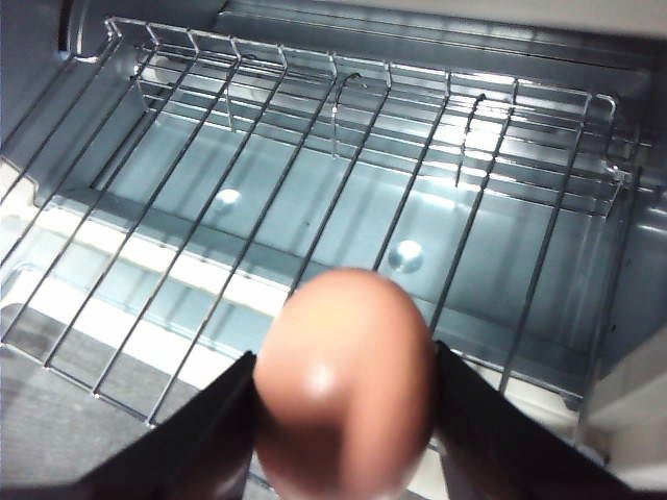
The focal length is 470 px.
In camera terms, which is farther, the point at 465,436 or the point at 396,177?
the point at 396,177

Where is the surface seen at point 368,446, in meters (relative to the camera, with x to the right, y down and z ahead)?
(0.005, 0.038, 0.090)

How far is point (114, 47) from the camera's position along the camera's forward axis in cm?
25.5

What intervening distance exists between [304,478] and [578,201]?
0.618 ft

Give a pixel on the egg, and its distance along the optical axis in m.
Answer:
[344, 380], 0.093 m

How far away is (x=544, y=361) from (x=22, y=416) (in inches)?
9.77

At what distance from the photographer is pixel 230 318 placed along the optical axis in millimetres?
204

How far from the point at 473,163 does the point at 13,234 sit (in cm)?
23.8

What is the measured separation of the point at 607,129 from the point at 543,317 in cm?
9.8

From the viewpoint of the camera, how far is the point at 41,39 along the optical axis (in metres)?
0.222

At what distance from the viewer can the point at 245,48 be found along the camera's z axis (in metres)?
0.280

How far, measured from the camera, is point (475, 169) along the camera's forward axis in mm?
238

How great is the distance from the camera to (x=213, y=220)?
9.78 inches

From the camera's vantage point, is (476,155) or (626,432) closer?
(626,432)

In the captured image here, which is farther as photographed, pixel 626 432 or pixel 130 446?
pixel 626 432

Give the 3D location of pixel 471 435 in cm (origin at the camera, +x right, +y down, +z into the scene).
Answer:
(2.3, 3.3, 8.4)

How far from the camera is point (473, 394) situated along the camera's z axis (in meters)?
0.092

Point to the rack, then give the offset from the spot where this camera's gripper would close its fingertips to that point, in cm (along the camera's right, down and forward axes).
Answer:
[314,188], offset (-1.6, -6.2, 12.8)

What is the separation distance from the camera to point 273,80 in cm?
27.7
